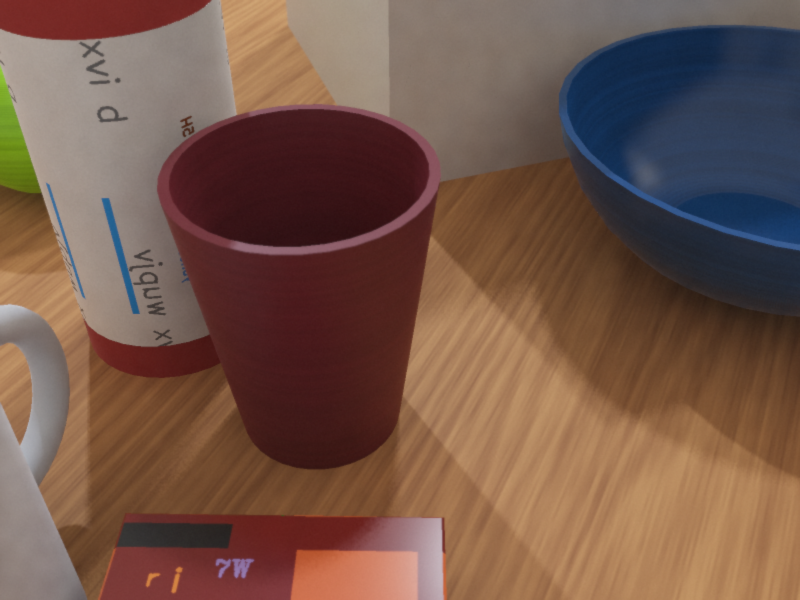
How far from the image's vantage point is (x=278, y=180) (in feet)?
0.860

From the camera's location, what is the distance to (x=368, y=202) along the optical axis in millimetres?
263

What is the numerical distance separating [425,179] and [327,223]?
0.051 meters

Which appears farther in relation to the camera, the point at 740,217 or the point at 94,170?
the point at 740,217

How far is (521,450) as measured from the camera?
0.271 m

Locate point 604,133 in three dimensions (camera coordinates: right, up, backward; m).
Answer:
(0.088, 0.071, -0.365)

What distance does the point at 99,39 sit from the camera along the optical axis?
0.715 feet

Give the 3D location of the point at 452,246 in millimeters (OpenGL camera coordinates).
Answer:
(22, 22, -354)

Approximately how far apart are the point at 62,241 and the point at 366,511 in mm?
128

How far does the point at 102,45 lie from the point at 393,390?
125mm

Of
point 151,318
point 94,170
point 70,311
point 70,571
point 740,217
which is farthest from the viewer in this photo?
point 740,217

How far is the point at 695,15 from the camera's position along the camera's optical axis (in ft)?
1.254

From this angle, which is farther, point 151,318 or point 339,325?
point 151,318

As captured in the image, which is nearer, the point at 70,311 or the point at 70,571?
the point at 70,571

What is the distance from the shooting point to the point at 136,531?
218 mm

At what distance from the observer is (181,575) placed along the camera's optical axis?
208mm

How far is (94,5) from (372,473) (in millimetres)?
153

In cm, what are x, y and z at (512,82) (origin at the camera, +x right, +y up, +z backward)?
(4.9, 9.5, -37.2)

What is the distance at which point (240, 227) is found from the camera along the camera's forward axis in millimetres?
262

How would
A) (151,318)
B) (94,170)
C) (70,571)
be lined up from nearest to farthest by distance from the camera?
(70,571)
(94,170)
(151,318)

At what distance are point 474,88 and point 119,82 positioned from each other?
7.09 inches

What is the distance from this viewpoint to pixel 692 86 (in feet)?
1.267

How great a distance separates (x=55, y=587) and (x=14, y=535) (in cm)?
2.7
